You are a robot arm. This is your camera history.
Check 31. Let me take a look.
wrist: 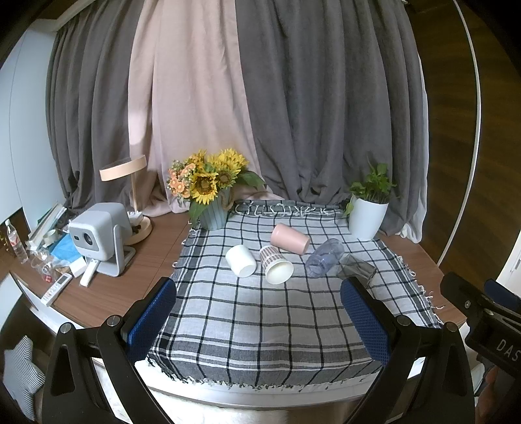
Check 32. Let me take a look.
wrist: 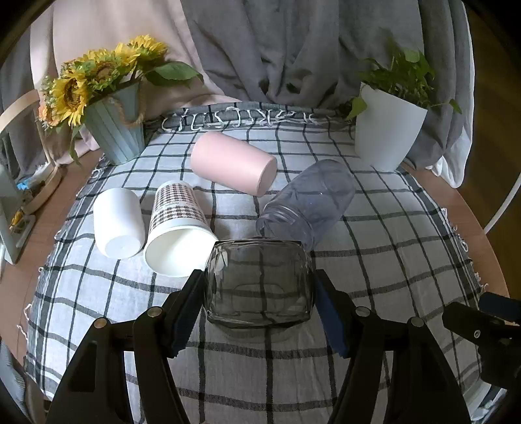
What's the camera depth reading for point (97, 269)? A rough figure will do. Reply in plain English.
It's about 19 cm away.
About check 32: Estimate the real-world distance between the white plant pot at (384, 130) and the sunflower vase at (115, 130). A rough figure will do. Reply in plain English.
Looks like 51 cm.
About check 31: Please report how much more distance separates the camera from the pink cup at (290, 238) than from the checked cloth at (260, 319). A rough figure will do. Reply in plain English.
19 cm, approximately.
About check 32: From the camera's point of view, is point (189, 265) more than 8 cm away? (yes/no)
Yes.
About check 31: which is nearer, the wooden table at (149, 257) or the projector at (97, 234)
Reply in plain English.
The projector is closest.
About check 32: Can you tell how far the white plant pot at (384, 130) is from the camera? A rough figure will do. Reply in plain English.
28 cm or so.
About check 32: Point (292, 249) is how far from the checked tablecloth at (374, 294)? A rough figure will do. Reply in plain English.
They're about 15 cm apart.
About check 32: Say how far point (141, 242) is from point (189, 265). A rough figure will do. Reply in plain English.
My estimate is 7 cm.
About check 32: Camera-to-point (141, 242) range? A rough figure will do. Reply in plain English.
It's roughly 20 cm from the lens.
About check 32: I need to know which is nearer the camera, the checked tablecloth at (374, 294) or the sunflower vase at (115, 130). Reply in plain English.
Going with the checked tablecloth.
